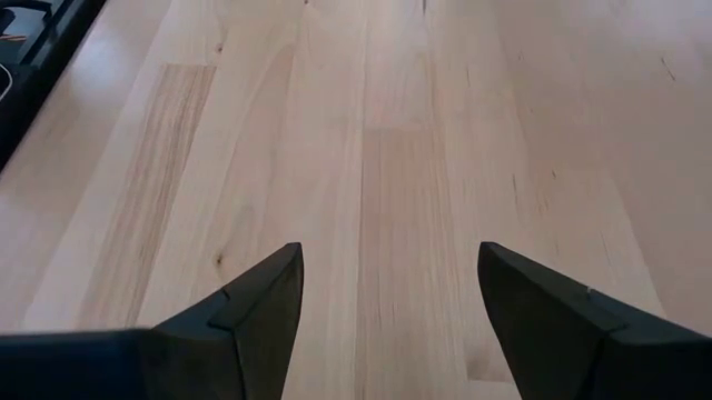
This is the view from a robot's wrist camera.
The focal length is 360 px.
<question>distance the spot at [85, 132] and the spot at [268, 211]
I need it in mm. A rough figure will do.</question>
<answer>118 mm</answer>
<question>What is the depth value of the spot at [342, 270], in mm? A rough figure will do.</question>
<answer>169 mm</answer>
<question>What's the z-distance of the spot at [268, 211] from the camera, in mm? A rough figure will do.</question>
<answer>182 mm</answer>
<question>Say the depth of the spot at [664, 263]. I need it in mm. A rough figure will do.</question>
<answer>177 mm</answer>
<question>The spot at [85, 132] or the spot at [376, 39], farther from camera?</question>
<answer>The spot at [376, 39]</answer>
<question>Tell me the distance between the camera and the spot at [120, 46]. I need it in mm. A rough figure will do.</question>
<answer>235 mm</answer>
